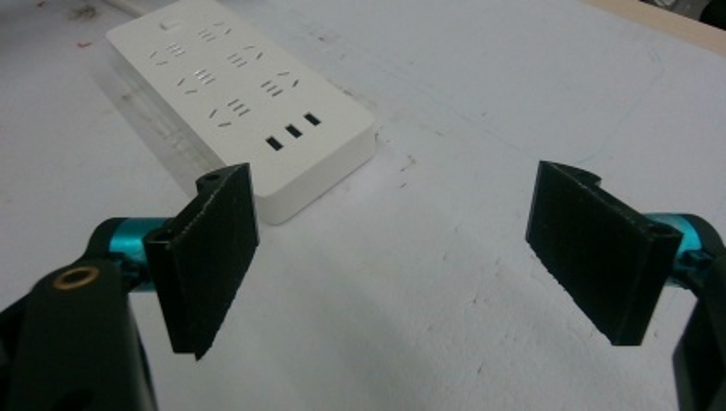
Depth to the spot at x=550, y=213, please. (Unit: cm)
around 10.1 cm
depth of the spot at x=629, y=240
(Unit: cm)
around 7.6 cm
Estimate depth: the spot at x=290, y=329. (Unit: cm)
around 18.3 cm
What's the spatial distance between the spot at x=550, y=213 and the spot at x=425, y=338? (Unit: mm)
around 102 mm
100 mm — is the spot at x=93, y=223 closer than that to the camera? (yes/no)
no
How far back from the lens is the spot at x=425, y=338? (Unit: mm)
around 179 mm
